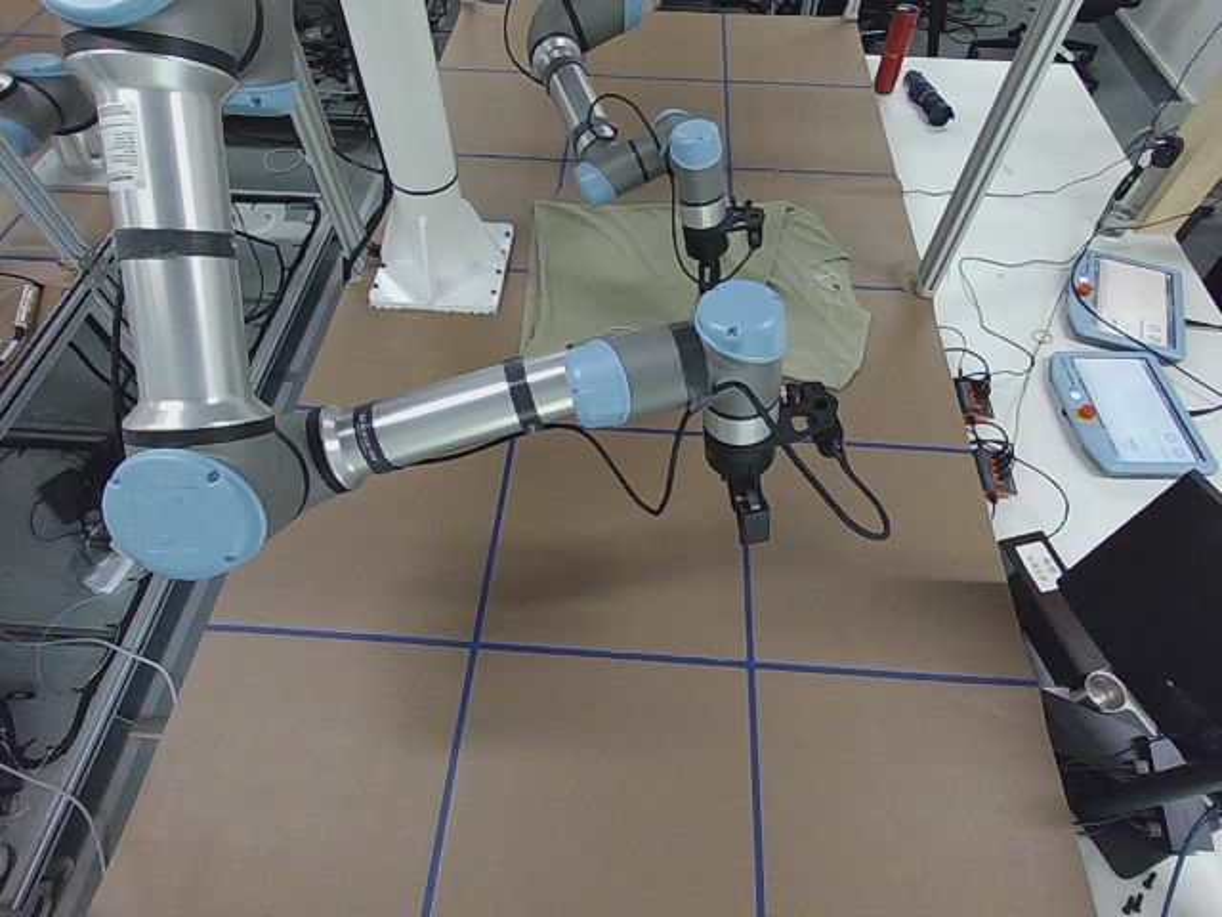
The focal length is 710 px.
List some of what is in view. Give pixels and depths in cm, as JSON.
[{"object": "black power adapter", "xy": [1033, 564], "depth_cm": 114.1}, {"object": "red cardboard tube", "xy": [902, 31], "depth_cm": 195.8}, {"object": "aluminium frame post", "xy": [1049, 33], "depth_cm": 102.2}, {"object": "folded navy umbrella", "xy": [927, 96], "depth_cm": 203.8}, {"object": "orange black connector block", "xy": [972, 390], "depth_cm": 138.0}]
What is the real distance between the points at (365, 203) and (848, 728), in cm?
123.8
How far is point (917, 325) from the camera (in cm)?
139.8
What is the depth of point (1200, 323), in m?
1.548
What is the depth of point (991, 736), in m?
0.953
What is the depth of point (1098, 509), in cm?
127.7
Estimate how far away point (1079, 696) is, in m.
1.056
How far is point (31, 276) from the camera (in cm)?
150.5
